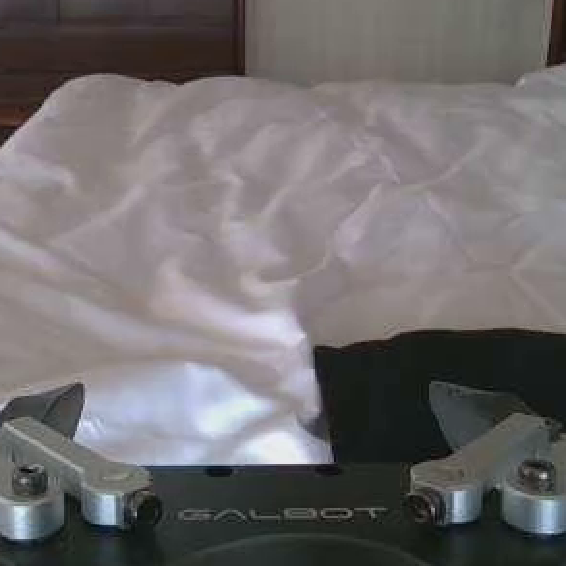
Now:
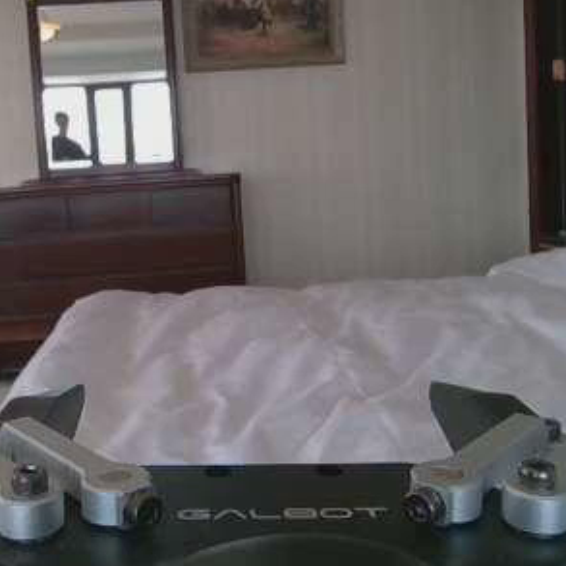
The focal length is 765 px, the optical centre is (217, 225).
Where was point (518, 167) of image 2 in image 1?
out of view
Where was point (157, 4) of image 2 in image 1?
out of view
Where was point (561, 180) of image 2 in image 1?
out of view
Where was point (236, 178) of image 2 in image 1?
out of view
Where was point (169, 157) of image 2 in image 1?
out of view
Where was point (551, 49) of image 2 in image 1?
out of view
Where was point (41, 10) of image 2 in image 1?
out of view
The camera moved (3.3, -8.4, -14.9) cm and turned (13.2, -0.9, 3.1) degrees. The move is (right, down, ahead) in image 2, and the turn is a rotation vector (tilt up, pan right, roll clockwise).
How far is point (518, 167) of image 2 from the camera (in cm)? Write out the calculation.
In image 1: out of view, so can't triangulate
Estimated depth ≈ 397.6 cm
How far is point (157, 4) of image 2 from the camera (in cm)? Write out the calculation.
In image 1: out of view, so can't triangulate
Estimated depth ≈ 370.7 cm
